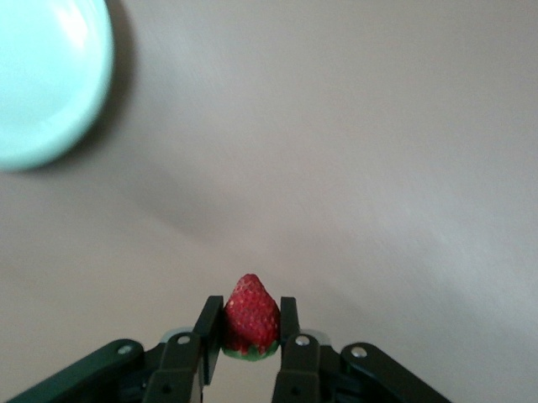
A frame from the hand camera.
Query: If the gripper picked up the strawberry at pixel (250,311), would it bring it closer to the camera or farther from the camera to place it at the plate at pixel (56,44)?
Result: farther
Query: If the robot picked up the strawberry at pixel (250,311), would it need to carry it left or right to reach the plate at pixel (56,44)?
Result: left
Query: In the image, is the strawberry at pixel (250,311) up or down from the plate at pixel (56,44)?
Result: down
